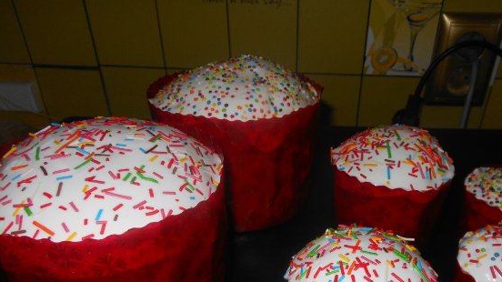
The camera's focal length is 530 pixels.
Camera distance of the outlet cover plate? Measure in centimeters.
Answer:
50.3
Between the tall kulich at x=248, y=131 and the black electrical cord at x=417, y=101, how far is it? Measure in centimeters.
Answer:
16.7
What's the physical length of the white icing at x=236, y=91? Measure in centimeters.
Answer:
11.7
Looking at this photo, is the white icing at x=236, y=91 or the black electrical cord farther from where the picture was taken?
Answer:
black electrical cord
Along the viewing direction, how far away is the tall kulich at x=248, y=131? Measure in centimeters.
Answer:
35.8
